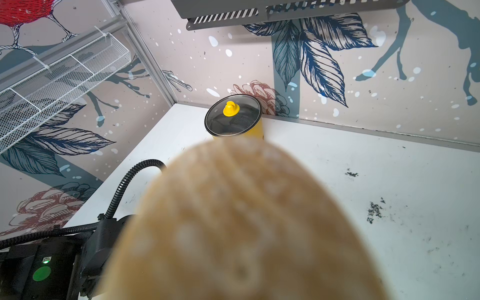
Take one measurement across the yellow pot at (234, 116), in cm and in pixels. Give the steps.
Actual span ~ 17.3 cm
Edge pixels: (205, 115), (261, 116)
Span in pixels = sqrt((261 - 205)**2 + (116 - 115)**2) = 56 px
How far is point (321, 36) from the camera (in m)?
0.420
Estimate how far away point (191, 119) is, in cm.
73.7
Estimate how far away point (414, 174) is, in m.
0.403
